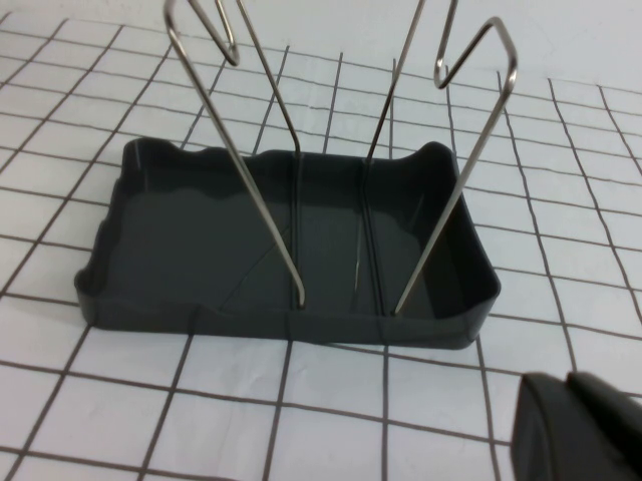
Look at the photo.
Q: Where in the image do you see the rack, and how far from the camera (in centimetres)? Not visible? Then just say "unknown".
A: column 292, row 252, 38.8 centimetres
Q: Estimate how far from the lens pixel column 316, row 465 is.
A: 29.0 centimetres
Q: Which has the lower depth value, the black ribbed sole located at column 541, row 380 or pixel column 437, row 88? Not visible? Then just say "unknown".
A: unknown
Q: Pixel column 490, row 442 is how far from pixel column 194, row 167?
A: 25.9 centimetres
